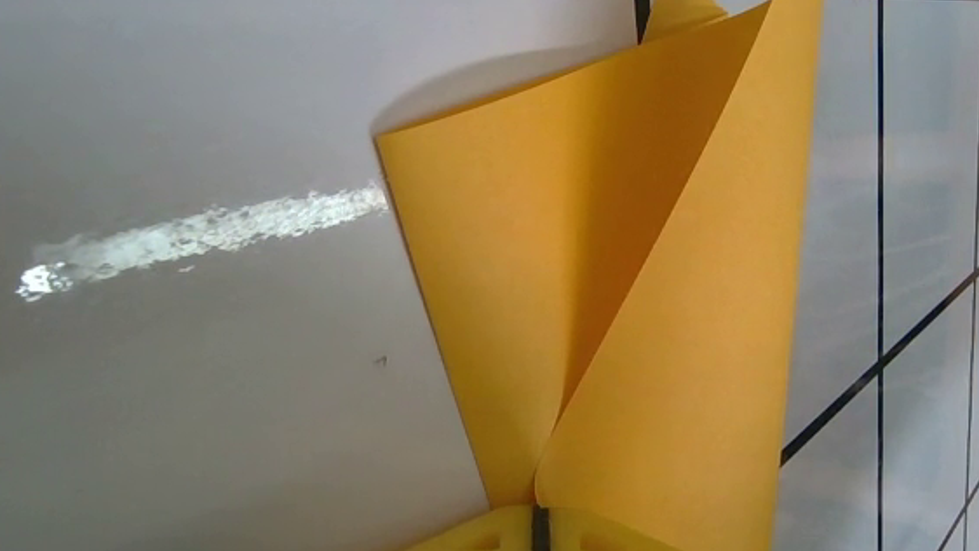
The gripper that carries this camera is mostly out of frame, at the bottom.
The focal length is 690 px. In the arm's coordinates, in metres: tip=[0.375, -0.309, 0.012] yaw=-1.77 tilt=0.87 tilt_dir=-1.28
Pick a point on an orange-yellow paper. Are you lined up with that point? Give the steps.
Orange-yellow paper: at (601, 215)
Where the gripper would land if it went straight down: (521, 532)
Gap right in the picture ≈ 0.012 m
Gap up in the picture ≈ 0.044 m
Picture right, in the arm's axes = (cos(yaw), sin(yaw)) = (cos(-1.77), sin(-1.77)) = (-0.198, -0.980)
Picture up, in the arm's axes = (-sin(yaw), cos(yaw)) = (0.980, -0.198)
Move = gap right × picture right + gap up × picture up = 0.012 × (-0.198, -0.980) + 0.044 × (0.980, -0.198) = (0.041, -0.020) m
Target = tip + move = (0.375, -0.309) + (0.041, -0.020) = (0.416, -0.329) m
Distance to move = √(0.041² + (-0.020)²) = 0.046 m
Lined up (within 0.02 m)? 0.046 ≥ 0.02, so no
